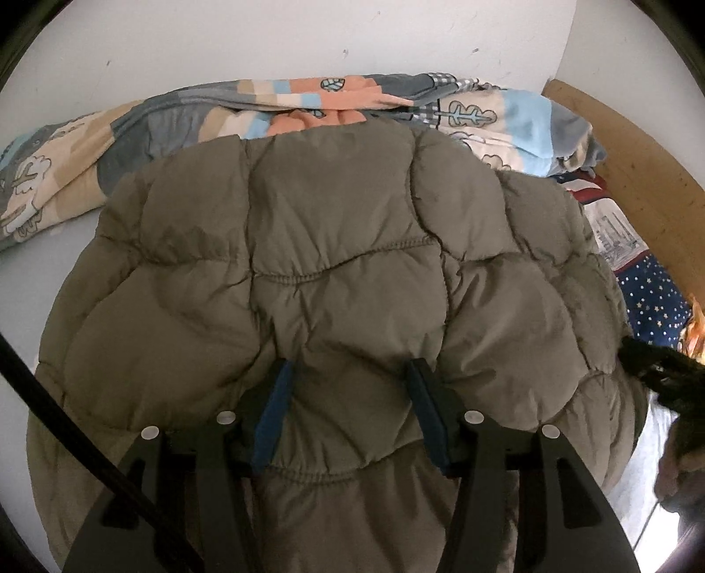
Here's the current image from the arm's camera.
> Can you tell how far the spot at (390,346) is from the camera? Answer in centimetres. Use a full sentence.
Along the camera's viewing axis, the spot at (390,346) is 10.9 centimetres out.
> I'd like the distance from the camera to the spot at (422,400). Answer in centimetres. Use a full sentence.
From the lens, the spot at (422,400) is about 8.8 centimetres away.
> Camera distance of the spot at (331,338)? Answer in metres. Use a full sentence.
The spot at (331,338) is at a depth of 0.109 metres.
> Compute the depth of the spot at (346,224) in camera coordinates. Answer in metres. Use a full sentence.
Relative to the camera, the spot at (346,224) sits at a depth of 0.123 metres.
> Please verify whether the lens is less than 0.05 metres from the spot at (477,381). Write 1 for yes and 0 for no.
0
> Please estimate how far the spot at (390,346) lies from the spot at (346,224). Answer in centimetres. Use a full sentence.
As the crow flies, the spot at (390,346) to the spot at (346,224) is 5.8 centimetres.
